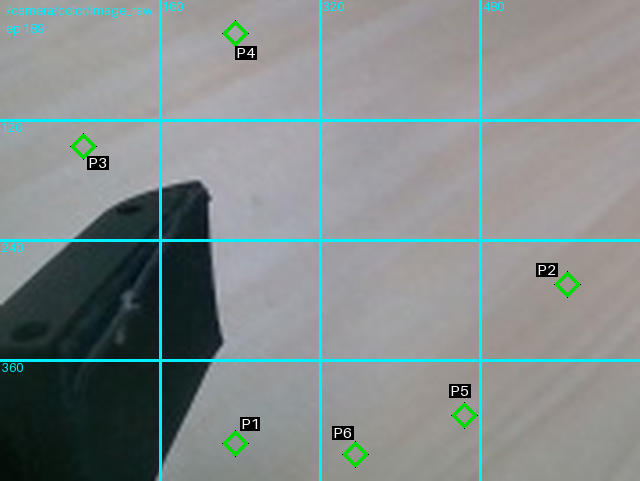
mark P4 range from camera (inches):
7.7
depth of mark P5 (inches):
6.8
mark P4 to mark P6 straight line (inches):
4.2
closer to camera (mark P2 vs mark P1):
mark P1
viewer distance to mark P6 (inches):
6.5
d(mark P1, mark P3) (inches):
2.8
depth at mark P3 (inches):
6.9
